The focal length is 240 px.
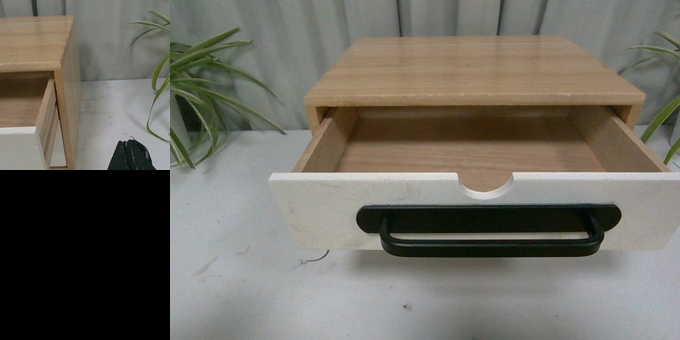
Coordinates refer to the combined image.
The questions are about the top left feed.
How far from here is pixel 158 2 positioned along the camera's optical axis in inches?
21.96

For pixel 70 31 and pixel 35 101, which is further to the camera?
pixel 70 31

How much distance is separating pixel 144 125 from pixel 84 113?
139 millimetres

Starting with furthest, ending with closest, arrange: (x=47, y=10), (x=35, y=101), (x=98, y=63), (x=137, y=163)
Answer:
(x=98, y=63), (x=47, y=10), (x=35, y=101), (x=137, y=163)

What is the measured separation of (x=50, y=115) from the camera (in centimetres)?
29.0

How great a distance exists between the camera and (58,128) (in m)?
0.359

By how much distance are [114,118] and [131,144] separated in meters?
0.447

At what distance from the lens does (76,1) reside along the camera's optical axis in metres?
0.553

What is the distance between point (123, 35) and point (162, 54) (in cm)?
11.7

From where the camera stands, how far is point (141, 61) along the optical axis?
0.639m

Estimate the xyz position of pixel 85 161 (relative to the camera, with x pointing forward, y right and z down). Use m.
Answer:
(0.430, 0.001, 0.136)

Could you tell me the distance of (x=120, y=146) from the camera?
0.301 feet

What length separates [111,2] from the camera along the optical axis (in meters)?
0.558

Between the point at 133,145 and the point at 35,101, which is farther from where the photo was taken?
the point at 35,101

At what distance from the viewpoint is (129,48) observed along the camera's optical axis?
61.8cm

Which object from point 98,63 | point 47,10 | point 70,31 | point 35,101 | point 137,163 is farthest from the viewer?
point 98,63

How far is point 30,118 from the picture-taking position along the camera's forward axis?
0.339 m

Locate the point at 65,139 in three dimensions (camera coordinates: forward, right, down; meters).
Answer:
(0.372, -0.030, 0.084)

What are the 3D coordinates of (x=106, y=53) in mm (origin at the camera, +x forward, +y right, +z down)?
(627, 56, -81)

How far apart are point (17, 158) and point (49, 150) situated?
0.057m

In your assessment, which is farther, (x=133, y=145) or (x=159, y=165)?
(x=159, y=165)

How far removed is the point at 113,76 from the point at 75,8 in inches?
8.22

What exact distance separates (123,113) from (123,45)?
0.179 meters
